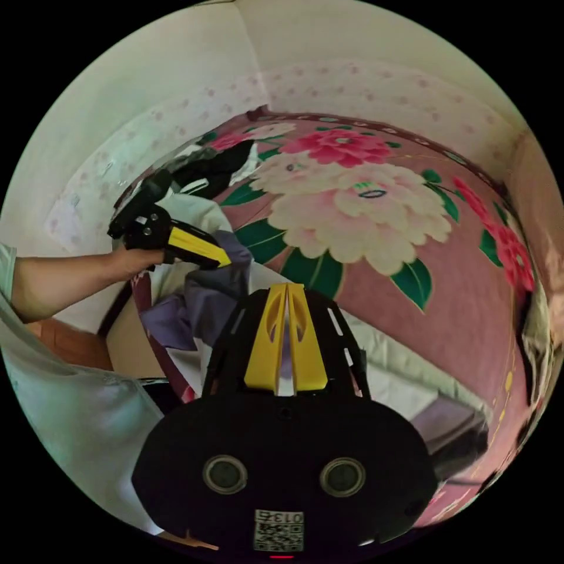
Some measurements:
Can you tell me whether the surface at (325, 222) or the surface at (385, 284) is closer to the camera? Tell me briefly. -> The surface at (385, 284), I think.
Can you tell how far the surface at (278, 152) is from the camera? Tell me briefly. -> Roughly 73.1 cm.
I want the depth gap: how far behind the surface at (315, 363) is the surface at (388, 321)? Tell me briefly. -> Roughly 22.2 cm farther from the camera.
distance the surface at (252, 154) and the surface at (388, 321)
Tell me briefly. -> My estimate is 88.8 cm.
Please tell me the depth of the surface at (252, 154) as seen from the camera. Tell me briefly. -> Maybe 65.4 cm.
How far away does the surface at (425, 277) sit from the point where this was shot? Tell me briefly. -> 31.0 cm from the camera.
